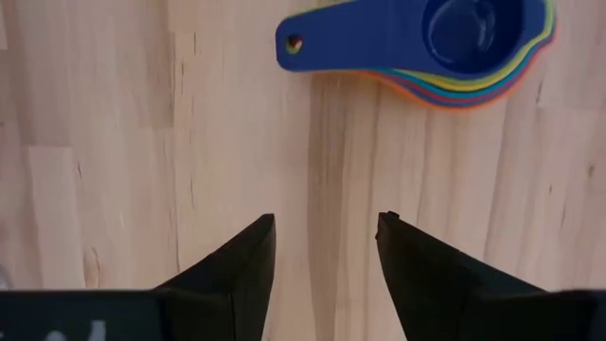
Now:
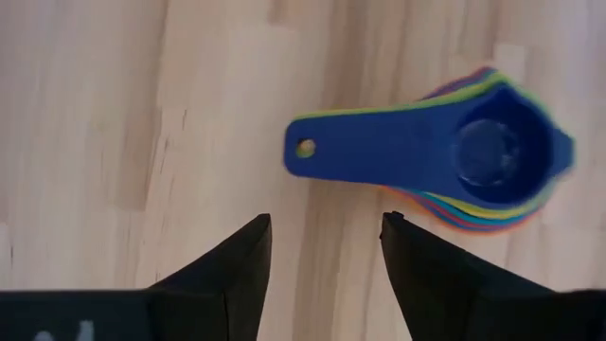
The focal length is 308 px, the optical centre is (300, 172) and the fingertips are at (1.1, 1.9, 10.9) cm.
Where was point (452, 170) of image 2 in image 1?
[424, 48]
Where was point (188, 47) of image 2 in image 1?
out of view
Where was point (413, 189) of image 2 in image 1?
[390, 70]
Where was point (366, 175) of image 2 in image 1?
[348, 61]
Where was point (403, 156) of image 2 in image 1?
[379, 39]
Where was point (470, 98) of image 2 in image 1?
out of view
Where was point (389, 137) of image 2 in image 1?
[365, 24]
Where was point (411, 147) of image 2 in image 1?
[385, 29]
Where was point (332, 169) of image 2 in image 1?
[319, 60]
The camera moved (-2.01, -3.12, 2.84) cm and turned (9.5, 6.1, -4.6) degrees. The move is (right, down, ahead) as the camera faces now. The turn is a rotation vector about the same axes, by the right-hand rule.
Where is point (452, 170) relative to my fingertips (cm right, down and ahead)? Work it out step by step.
Match in image 1: (424, 48)
Lens distortion: small
Without the rotation = (424, 48) rotated by (-9.5, -6.1, 4.6) degrees = (389, 115)
Disparity in x = 389 - 452 = -63 px
Pixels from centre = 389 - 300 = 89 px
Depth = (focal length · move right - pixels from centre · move ahead) / disparity = (308 · (-2.01) - 89 · 2.84) / (-63) = (-619.08 - 252.76) / (-63) = -871.84 / (-63) = 13.8 cm
Right of the camera = (x - centre x) · depth / focal length = (452 - 300) · 13.8 / 308 = 6.8 cm
Down from the camera = (y - centre y) · depth / focal length = (170 - 172) · 13.8 / 308 = -0.1 cm
Offset = (right, down, depth) - fingertips = (6.8, -0.1, 13.8) - (1.1, 1.9, 10.9) = (5.7, -2.0, 2.9) cm
Between the fingers? no
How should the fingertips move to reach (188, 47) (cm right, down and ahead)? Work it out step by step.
Match in image 1: out of view, so can't triangulate
Depth by eye ≈ 21.1 cm
Right of the camera = (x - centre x) · depth / focal length = (188 - 300) · 21.1 / 308 = -7.7 cm
Down from the camera = (y - centre y) · depth / focal length = (47 - 172) · 21.1 / 308 = -8.6 cm
Offset = (right, down, depth) - fingertips = (-7.7, -8.6, 21.1) - (1.1, 1.9, 10.9) = (-8.8, -10.5, 10.2) cm
Between the fingers? no
